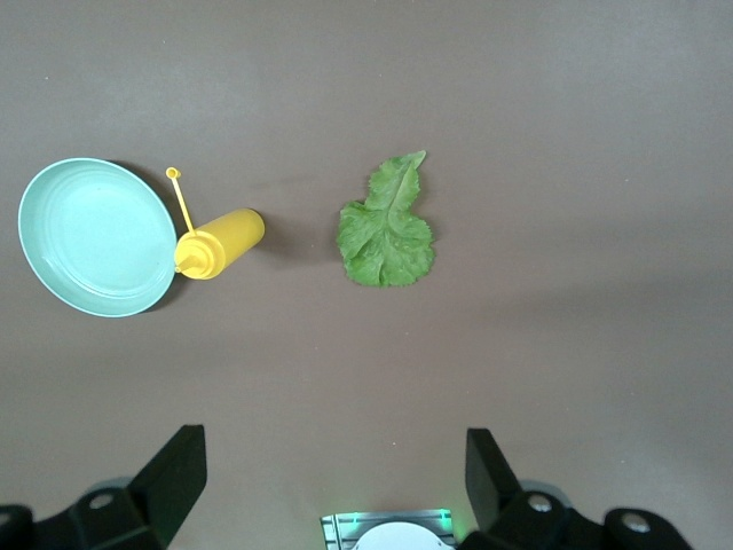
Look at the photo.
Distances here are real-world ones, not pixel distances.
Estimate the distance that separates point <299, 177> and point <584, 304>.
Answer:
382 mm
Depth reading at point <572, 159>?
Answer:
499 mm
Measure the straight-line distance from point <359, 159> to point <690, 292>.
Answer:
431 mm
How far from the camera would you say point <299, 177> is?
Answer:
524 mm
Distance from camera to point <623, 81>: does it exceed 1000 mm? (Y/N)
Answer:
N
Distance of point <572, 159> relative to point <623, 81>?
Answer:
93 mm
